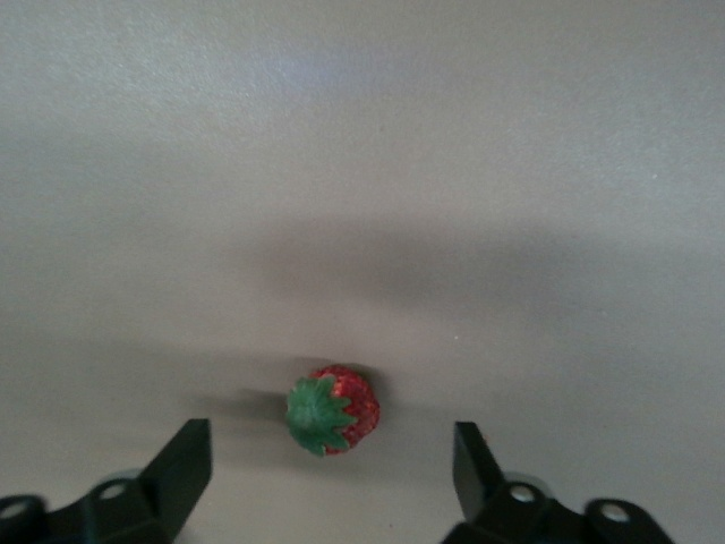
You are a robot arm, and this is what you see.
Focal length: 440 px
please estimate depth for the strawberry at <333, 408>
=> Around 15.8 centimetres
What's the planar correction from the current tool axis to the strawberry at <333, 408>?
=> 0.1 centimetres left and 1.2 centimetres up
